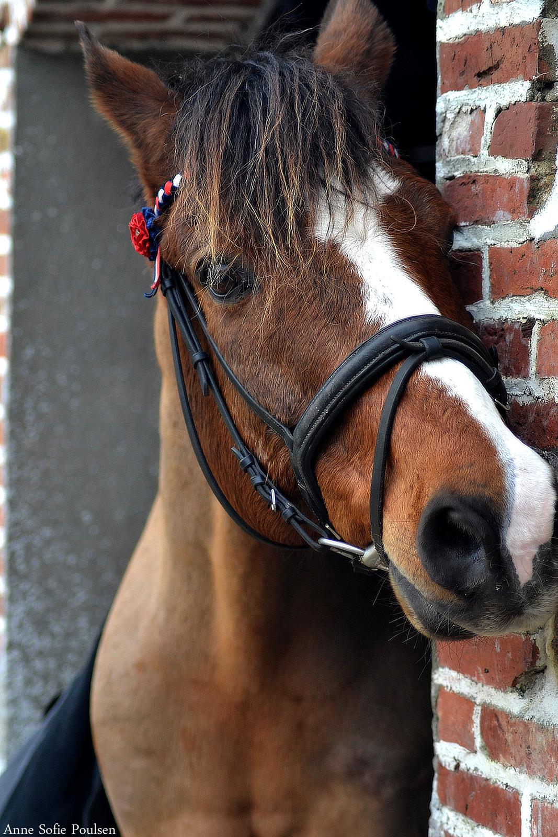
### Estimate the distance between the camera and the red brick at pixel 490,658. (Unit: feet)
4.3 ft.

